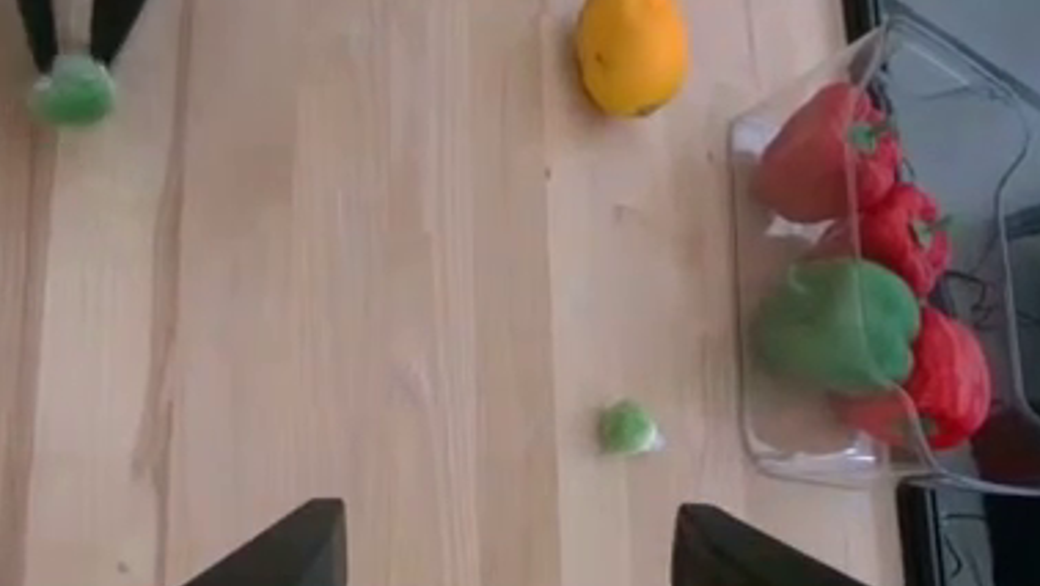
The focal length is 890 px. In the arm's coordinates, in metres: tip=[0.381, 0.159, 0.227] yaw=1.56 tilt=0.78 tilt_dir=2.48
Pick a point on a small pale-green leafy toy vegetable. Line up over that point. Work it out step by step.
Small pale-green leafy toy vegetable: pixel (78, 89)
Where the gripper would land: (117, 571)
Error right in the image ≈ -0.033 m
Error up in the image ≈ 0.163 m
Image right, in the arm's axes = (cos(yaw), sin(yaw)) = (cos(1.56), sin(1.56)) = (0.011, 1.000)
Image up, in the arm's axes = (-sin(yaw), cos(yaw)) = (-1.000, 0.011)
Move = error right · image right + error up · image up = -0.033 · (0.011, 1.000) + 0.163 · (-1.000, 0.011) = (-0.163, -0.031) m
New position = tip + move = (0.381, 0.159) + (-0.163, -0.031) = (0.218, 0.128) m
Distance to move = √((-0.163)² + (-0.031)²) = 0.166 m
Lined up before the move (within 0.02 m)? 0.166 ≥ 0.02, so no
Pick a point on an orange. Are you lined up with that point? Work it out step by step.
Orange: pixel (634, 59)
Where the gripper would land: (117, 571)
Error right in the image ≈ 0.226 m
Error up in the image ≈ 0.258 m
Image right, in the arm's axes = (cos(yaw), sin(yaw)) = (cos(1.56), sin(1.56)) = (0.011, 1.000)
Image up, in the arm's axes = (-sin(yaw), cos(yaw)) = (-1.000, 0.011)
Move = error right · image right + error up · image up = 0.226 · (0.011, 1.000) + 0.258 · (-1.000, 0.011) = (-0.256, 0.229) m
New position = tip + move = (0.381, 0.159) + (-0.256, 0.229) = (0.125, 0.388) m
Distance to move = √((-0.256)² + 0.229²) = 0.343 m
Lined up (within 0.02 m)? 0.343 ≥ 0.02, so no
